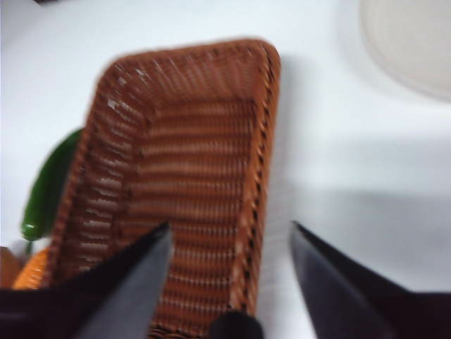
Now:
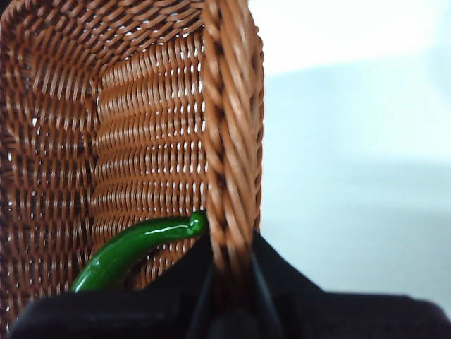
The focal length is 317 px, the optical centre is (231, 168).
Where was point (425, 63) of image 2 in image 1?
[325, 32]
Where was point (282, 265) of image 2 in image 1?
on the gripper
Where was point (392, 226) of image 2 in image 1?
[294, 181]
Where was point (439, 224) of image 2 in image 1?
[332, 177]
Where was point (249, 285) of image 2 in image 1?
on the gripper
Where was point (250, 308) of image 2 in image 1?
on the gripper
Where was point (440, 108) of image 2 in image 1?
[335, 73]
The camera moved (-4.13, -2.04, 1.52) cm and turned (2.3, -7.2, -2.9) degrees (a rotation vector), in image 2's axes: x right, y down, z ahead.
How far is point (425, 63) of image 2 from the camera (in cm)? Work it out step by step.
Match in image 1: (325, 32)
Lens distortion: small
With the camera's turn undone = (325, 32) rotated by (-2.3, 7.2, 2.9) degrees = (375, 47)
Shift in x = 375 - 425 = -50 px
Pixels from centre = 375 - 231 = 144 px
Depth = (focal length * move right - pixels from centre * move ahead) / shift = (317 * (-4.13) - 144 * 1.52) / (-50) = (-1309.21 - 218.88) / (-50) = -1528.09 / (-50) = 30.6 cm
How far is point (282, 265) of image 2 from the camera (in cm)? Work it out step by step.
Match in image 1: it moves with the camera, so can't triangulate
Depth by eye: about 9.3 cm
